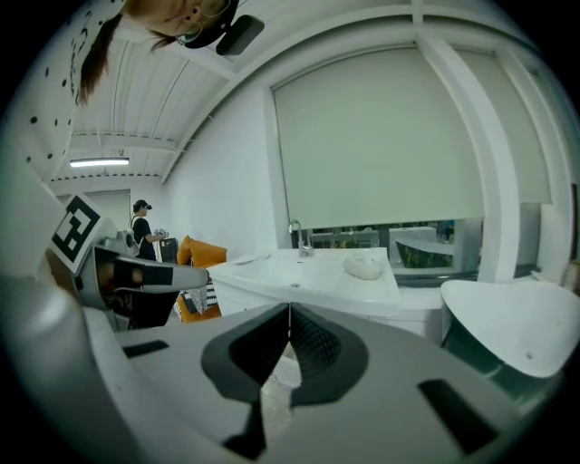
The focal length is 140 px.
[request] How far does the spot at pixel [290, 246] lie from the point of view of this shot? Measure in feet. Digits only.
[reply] 4
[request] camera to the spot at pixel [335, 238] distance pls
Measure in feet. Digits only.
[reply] 5
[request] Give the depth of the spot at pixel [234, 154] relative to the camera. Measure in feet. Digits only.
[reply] 4
